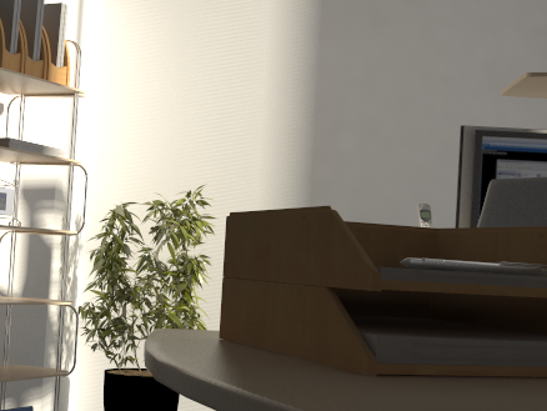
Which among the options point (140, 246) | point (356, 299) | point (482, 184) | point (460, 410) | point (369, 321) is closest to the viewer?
point (460, 410)

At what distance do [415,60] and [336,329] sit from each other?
15.3 feet

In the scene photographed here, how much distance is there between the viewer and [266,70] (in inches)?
209

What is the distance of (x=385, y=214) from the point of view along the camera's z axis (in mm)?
5289

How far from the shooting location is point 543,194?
2.57m

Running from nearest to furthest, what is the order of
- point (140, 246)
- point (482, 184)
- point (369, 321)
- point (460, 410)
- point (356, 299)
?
1. point (460, 410)
2. point (369, 321)
3. point (356, 299)
4. point (482, 184)
5. point (140, 246)

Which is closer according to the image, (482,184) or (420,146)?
(482,184)

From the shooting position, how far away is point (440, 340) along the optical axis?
0.76 meters

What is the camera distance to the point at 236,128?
530 cm

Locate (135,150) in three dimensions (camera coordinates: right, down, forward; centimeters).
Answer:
(-66, -26, 529)

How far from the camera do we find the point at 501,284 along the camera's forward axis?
777 millimetres

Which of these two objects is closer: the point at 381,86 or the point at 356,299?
the point at 356,299

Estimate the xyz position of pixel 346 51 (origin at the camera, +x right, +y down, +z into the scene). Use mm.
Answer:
(352, -738, 5329)

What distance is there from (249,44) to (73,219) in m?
1.20

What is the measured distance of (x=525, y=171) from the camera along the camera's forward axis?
12.1 ft

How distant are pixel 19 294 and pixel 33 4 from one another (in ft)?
3.77

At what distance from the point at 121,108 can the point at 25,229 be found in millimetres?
1726

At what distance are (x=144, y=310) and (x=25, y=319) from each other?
0.67 m

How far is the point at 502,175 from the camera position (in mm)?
3684

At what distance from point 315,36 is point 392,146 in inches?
25.4

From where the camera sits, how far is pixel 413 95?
5.32m

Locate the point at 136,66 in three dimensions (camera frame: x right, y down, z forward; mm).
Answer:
(-651, -661, 5315)
